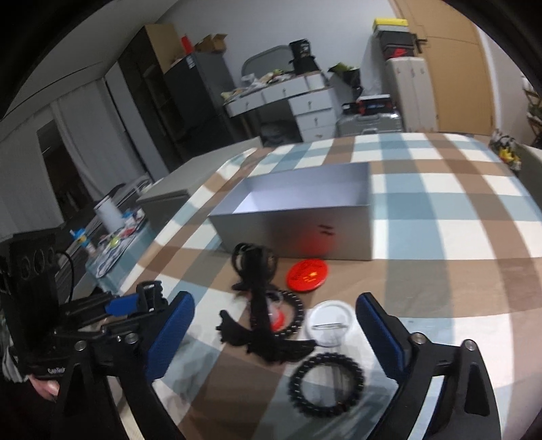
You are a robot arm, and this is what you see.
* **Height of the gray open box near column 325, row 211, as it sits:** 6.4 cm.
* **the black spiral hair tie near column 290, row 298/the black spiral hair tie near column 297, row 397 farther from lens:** The black spiral hair tie near column 290, row 298.
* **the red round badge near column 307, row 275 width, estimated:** 4.0 cm.
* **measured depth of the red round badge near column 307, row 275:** 19.5 cm.
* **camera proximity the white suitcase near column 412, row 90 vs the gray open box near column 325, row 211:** The gray open box.
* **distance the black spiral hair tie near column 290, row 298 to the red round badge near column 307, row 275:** 2.8 cm.
